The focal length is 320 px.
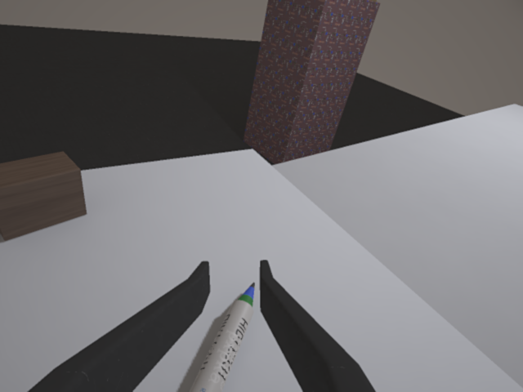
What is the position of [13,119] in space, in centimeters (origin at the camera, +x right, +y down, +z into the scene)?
(-142.3, -44.3, 185.4)

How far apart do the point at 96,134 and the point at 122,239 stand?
1.891 meters

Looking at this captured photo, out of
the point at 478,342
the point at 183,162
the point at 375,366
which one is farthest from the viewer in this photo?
the point at 183,162

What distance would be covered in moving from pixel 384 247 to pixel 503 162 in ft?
1.335

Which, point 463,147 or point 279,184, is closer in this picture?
point 279,184

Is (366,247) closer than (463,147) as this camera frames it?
Yes

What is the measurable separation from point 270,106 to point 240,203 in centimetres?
168.5

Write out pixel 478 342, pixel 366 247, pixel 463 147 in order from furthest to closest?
pixel 463 147
pixel 366 247
pixel 478 342

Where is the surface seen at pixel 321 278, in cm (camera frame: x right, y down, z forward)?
(4.6, 6.4, 24.9)

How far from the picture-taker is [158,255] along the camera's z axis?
23.7 centimetres

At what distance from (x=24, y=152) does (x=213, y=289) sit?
1.822 metres

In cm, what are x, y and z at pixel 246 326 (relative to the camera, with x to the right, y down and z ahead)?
(-0.9, 7.7, 19.1)

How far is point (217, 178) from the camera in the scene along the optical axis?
13.27 inches

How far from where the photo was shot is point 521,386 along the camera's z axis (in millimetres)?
206

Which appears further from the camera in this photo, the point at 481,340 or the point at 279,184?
the point at 279,184

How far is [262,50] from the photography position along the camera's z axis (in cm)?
184.7

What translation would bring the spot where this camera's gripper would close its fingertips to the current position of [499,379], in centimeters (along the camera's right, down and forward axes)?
(16.5, 7.8, 5.0)

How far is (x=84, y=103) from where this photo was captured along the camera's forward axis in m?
2.200

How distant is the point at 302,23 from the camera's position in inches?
62.69

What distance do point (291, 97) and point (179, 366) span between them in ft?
5.656

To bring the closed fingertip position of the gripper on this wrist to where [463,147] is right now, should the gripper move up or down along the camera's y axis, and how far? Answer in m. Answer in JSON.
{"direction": "up", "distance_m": 0.126}

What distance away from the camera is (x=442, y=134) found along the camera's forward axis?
2.001 ft

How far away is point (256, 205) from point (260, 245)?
55mm

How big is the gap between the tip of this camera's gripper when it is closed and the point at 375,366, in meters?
0.113

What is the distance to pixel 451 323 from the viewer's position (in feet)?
0.779

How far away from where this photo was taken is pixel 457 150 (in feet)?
1.817

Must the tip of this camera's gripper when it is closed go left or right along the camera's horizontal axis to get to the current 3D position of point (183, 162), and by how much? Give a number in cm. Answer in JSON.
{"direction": "left", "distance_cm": 7.1}
